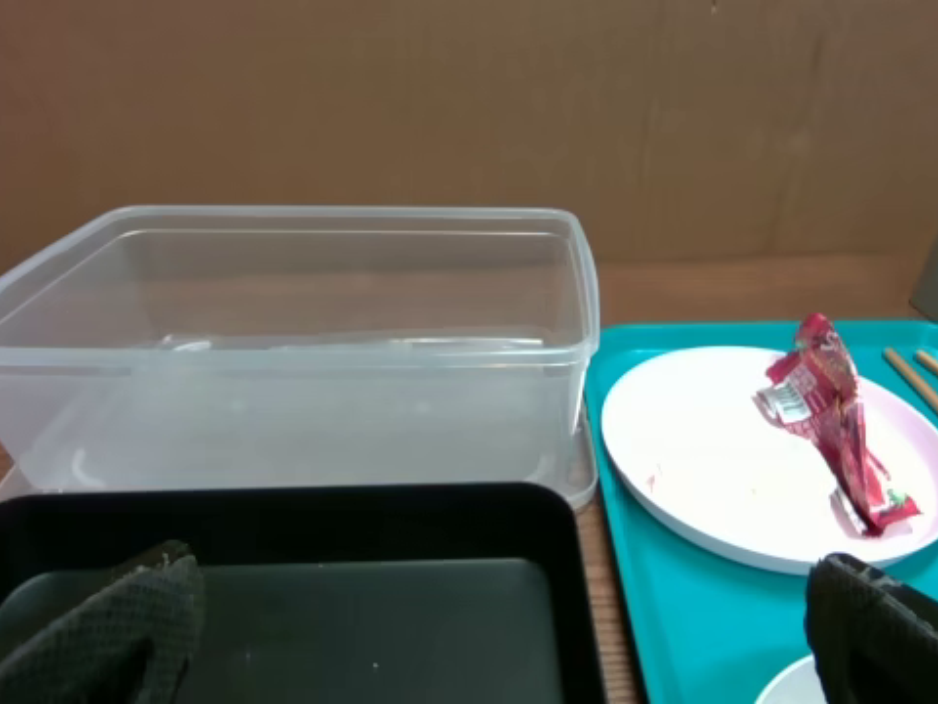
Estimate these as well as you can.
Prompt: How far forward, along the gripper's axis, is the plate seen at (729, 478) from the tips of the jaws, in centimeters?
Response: 21.1 centimeters.

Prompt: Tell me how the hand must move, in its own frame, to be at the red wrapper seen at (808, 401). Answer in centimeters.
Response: Right 17.5 centimeters, then down 11.6 centimeters, then forward 25.1 centimeters.

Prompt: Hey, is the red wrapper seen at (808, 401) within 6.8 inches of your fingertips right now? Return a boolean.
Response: False

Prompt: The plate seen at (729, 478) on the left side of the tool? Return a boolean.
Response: False

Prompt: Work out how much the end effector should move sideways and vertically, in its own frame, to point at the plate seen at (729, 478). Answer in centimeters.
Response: Right 12.1 centimeters, then down 14.1 centimeters.

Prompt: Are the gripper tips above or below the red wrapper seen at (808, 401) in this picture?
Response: Below.

